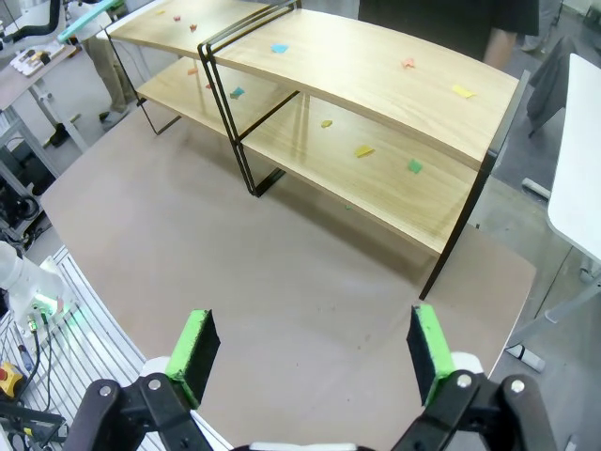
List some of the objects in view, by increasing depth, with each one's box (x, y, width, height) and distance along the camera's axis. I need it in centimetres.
- yellow paper piece: [453, 85, 23, 14]; 34.3 cm
- green paper piece: [408, 159, 15, 15]; 52.0 cm
- yellow paper piece: [355, 145, 20, 13]; 55.2 cm
- white table: [42, 109, 491, 340]; 59.2 cm
- white table: [508, 54, 93, 293]; 61.7 cm

